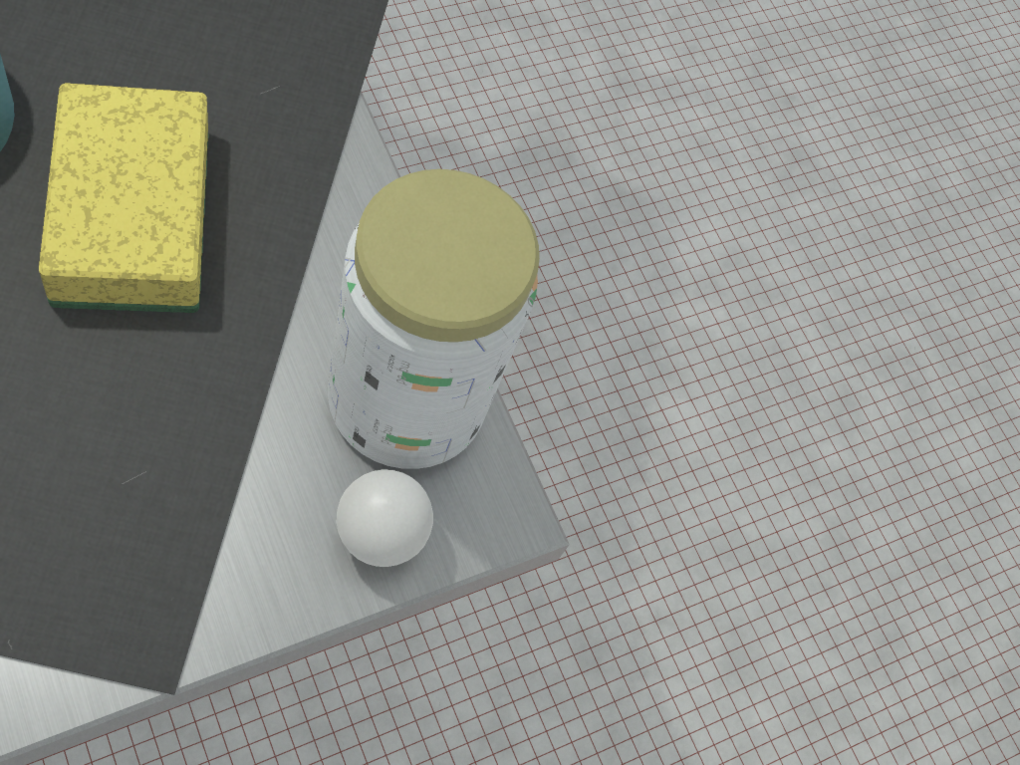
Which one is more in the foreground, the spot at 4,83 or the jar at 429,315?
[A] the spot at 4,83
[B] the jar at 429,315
B
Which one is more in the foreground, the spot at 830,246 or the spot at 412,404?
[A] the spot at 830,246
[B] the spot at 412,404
B
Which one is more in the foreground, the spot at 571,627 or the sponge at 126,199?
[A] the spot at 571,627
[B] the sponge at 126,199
B
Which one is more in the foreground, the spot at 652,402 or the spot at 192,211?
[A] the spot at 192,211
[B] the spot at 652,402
A
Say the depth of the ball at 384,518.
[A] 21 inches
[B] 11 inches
A
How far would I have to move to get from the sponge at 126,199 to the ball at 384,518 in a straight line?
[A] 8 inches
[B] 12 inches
A
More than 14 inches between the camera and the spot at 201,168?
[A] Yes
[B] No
A
